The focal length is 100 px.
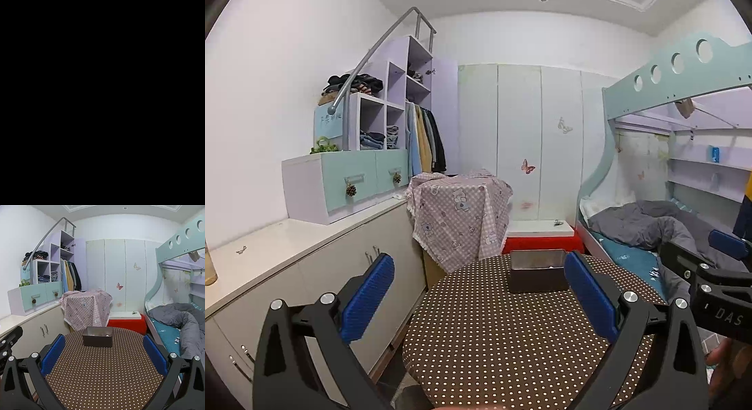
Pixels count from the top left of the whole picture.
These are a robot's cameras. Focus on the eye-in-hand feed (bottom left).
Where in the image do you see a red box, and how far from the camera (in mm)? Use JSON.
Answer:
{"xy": [126, 322], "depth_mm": 1573}

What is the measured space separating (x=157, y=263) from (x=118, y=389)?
1.957 metres

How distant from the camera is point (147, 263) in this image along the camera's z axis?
155.1 centimetres

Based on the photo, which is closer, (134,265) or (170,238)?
(170,238)

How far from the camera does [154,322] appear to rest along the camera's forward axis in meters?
1.248

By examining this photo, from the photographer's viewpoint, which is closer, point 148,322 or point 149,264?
point 148,322

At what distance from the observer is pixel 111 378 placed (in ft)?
0.878

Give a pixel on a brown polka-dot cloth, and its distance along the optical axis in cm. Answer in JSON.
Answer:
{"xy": [104, 375], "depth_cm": 28.2}

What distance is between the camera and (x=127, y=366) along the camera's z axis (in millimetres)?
319

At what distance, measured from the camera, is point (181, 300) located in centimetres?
155.4

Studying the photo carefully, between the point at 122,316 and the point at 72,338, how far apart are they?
1.215 meters

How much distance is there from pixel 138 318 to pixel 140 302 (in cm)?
37.6

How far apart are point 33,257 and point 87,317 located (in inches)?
40.46

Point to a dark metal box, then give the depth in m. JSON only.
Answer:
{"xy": [97, 337], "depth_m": 0.431}

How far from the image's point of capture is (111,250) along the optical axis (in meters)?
1.607

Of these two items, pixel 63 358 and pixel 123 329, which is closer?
pixel 63 358

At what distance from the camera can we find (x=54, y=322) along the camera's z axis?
106.7 cm

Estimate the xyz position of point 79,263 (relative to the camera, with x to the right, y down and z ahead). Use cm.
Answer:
(-43.3, -84.9, 169.0)

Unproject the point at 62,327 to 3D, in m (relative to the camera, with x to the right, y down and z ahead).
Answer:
(-0.540, 0.264, 1.222)

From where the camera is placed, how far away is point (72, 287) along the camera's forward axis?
4.853 feet
